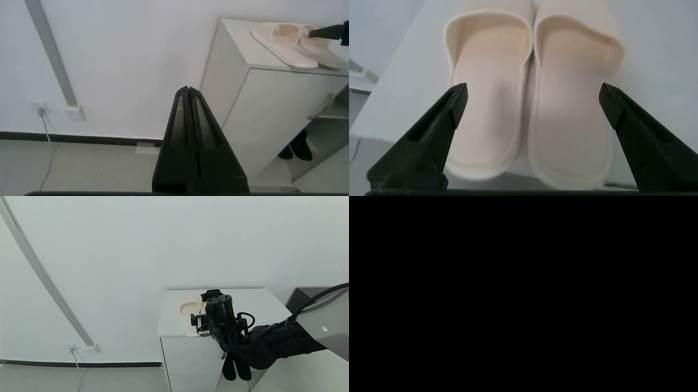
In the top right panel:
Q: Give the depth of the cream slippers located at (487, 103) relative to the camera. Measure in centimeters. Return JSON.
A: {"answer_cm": 18.4}
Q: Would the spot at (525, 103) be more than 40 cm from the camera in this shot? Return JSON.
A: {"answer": false}
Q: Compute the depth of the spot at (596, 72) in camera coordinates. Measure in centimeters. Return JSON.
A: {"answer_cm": 19.7}
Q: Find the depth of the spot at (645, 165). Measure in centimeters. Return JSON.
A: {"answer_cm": 8.2}
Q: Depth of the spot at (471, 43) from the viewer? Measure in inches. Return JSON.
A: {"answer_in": 8.2}
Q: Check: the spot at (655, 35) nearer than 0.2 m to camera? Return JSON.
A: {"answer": false}
